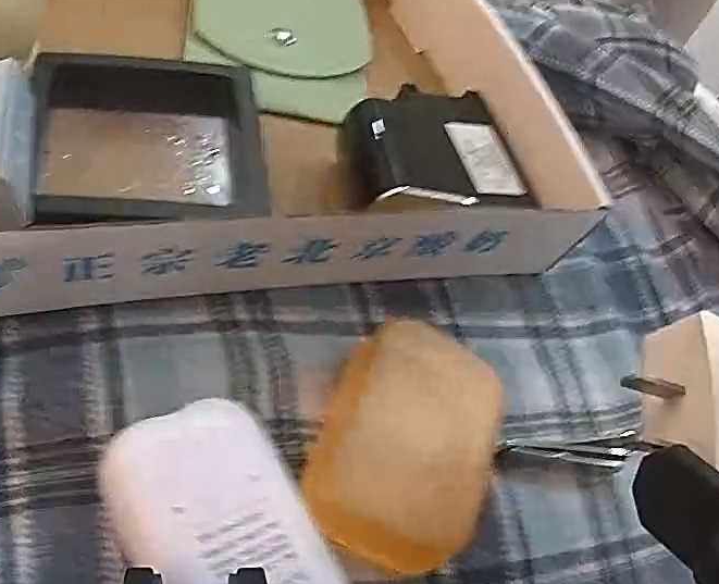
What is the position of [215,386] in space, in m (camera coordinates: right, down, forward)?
(-0.036, 0.023, 0.162)

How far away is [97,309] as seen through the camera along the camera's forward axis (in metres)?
0.165

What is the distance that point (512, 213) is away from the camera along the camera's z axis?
18.6 centimetres

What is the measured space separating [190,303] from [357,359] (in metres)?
0.047

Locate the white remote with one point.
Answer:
(249, 553)

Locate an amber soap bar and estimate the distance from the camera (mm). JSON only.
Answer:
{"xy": [407, 460], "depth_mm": 153}

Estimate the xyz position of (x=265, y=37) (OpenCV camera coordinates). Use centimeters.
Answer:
(-3.1, -9.8, 24.2)

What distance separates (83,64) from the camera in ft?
0.614

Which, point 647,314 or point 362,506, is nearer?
point 362,506

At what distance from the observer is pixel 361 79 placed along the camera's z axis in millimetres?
251

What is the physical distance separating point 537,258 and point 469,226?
0.046 m

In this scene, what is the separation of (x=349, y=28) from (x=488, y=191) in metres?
0.096

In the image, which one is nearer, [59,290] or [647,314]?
[59,290]

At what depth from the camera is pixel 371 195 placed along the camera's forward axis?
0.634 ft

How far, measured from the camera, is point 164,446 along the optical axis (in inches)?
5.41

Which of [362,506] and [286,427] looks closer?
[362,506]

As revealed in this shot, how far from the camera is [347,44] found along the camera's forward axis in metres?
0.256

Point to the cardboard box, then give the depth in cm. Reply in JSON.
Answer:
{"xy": [195, 270], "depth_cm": 16.3}

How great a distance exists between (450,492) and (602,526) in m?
0.067

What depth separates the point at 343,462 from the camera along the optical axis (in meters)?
0.146
